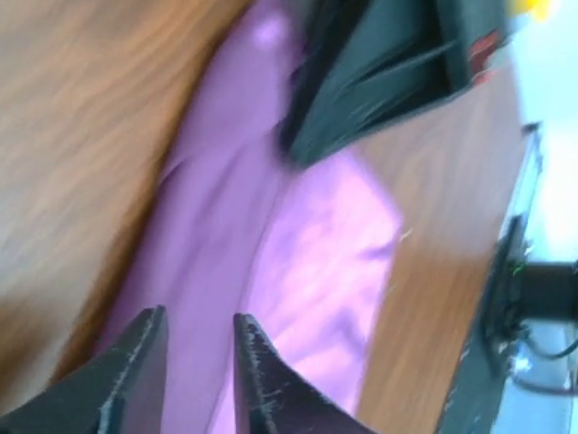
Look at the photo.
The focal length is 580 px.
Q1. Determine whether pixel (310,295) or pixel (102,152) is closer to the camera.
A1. pixel (102,152)

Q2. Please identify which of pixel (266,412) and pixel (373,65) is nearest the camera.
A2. pixel (266,412)

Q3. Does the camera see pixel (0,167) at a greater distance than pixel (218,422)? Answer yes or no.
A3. no

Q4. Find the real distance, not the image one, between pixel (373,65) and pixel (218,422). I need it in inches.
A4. 6.1 inches

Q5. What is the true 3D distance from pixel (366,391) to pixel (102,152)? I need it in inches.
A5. 9.0 inches

